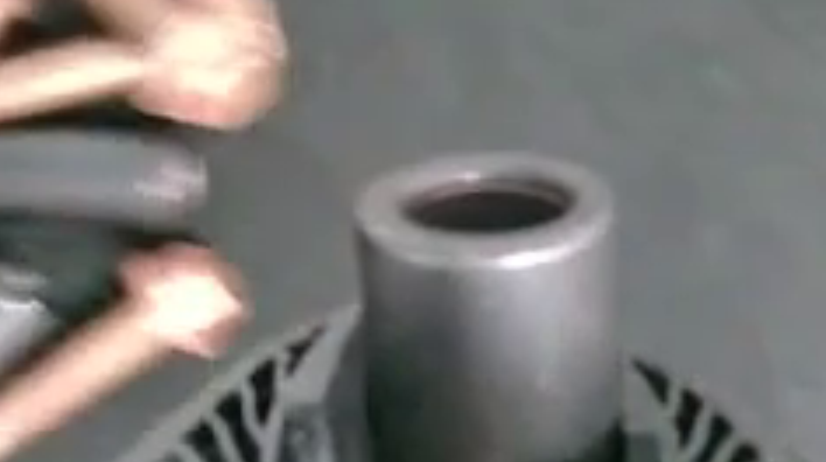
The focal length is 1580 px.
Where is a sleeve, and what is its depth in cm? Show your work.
Location: (484, 292)
Edges: (370, 429), (622, 417)
Apparent size = √((622 − 370)² + (429 − 417)²) = 252 px
Actual size ≈ 2.0 cm
Depth = focal length × actual size ÷ apparent size = 1580 × 2.0 ÷ 252 = 12.5 cm
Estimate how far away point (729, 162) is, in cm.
28.9
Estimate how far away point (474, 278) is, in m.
0.116
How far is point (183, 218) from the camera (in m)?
0.287
